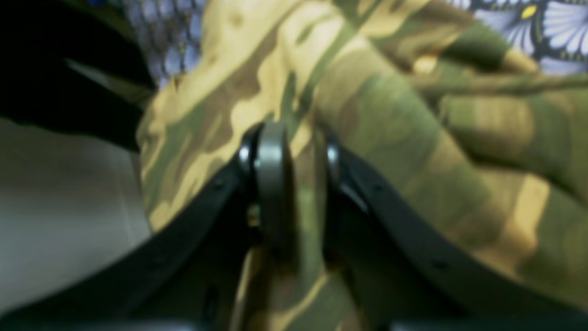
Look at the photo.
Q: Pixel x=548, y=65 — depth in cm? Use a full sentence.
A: The camera depth at pixel x=548, y=65 is 11.8 cm.
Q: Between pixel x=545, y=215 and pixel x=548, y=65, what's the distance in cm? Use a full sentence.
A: A string stretched from pixel x=545, y=215 to pixel x=548, y=65 would measure 6.3 cm.
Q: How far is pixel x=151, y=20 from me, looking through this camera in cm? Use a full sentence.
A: The distance between the lens and pixel x=151, y=20 is 26.5 cm.
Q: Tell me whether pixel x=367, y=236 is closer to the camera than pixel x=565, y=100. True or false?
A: True
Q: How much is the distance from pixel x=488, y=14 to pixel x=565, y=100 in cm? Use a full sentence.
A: Measured point to point, pixel x=488, y=14 and pixel x=565, y=100 are 5.3 cm apart.
